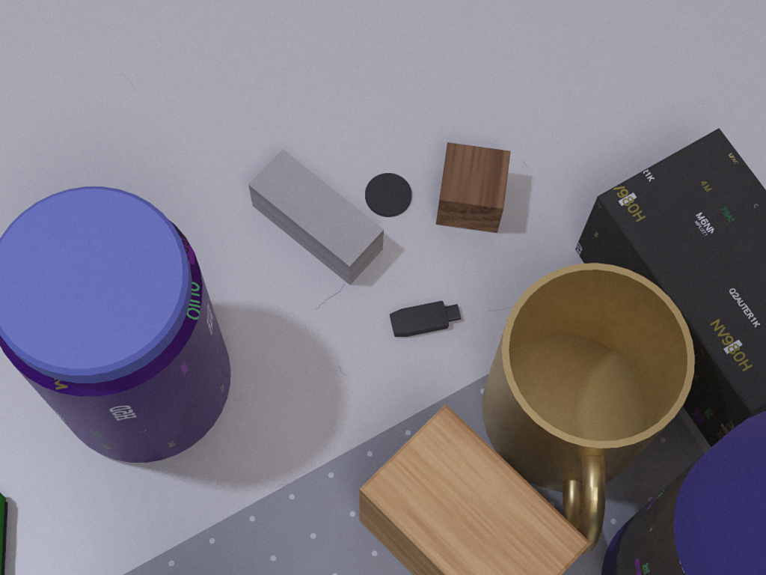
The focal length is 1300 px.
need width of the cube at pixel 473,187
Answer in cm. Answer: 3.2
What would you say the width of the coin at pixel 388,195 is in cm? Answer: 2.4
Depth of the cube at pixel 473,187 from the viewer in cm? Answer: 64.5
